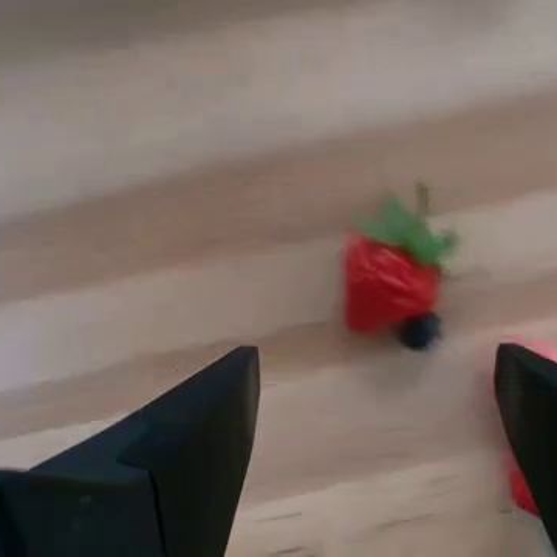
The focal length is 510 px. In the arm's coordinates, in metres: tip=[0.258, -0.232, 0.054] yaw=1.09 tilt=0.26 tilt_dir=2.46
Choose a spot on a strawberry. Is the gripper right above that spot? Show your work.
Strawberry: at (389, 279)
Going straight down, the gripper lands at: (360, 322)
Offset right in the image ≈ 0.007 m
Offset up in the image ≈ 0.015 m
Image right, in the arm's axes = (cos(yaw), sin(yaw)) = (cos(1.09), sin(1.09)) = (0.462, 0.887)
Image up, in the arm's axes = (-sin(yaw), cos(yaw)) = (-0.887, 0.462)
Move = offset right * image right + offset up * image up = 0.007 * (0.462, 0.887) + 0.015 * (-0.887, 0.462) = (-0.010, 0.013) m
Goal = tip + move = (0.258, -0.232) + (-0.010, 0.013) = (0.248, -0.219) m
Distance to move = sqrt((-0.010)^2 + 0.013^2) = 0.016 m
Lined up (within 0.02 m)? 0.016 < 0.02, so yes
